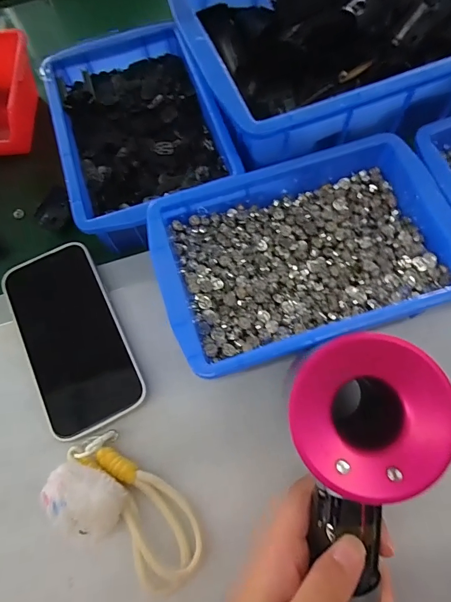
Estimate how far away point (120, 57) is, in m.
0.32
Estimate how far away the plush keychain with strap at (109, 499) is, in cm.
24.0
